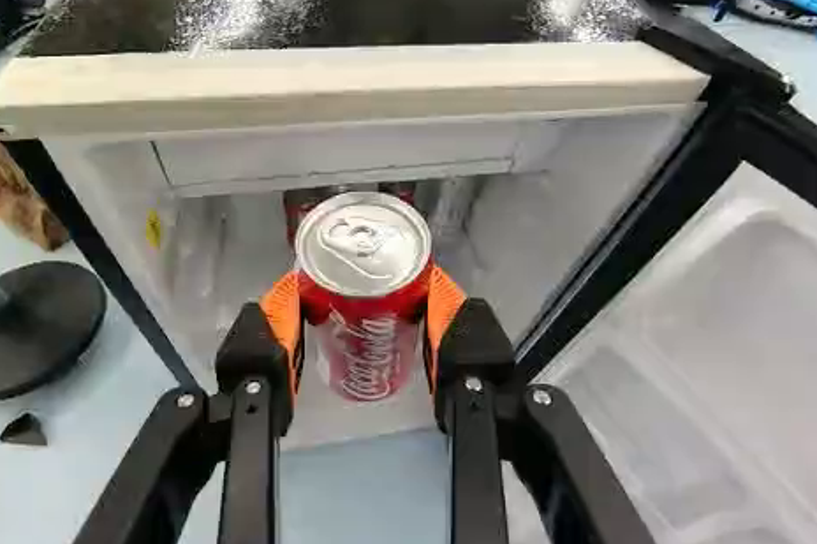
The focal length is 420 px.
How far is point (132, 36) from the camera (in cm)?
26.7
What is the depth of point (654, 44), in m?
0.29
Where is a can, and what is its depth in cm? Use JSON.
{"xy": [365, 263], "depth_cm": 15.9}
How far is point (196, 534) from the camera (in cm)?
70.2
